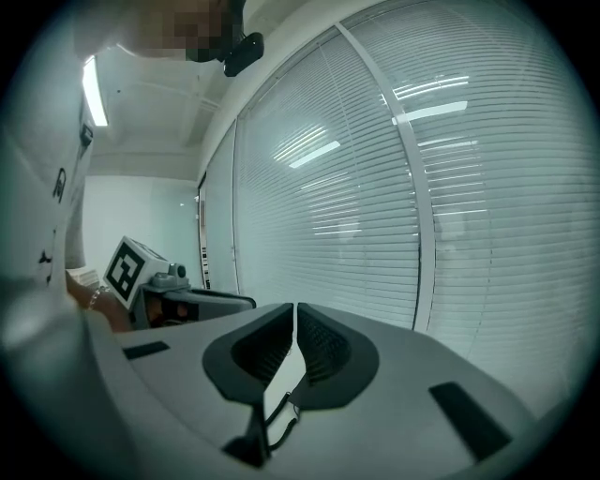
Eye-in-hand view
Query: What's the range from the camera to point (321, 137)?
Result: 0.480 m.
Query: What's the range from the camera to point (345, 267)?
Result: 0.447 m.
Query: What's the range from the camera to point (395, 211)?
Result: 0.336 m.
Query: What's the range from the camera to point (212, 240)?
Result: 1.451 m.
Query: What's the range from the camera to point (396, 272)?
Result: 0.339 m.
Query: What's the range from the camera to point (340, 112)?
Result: 0.411 m.
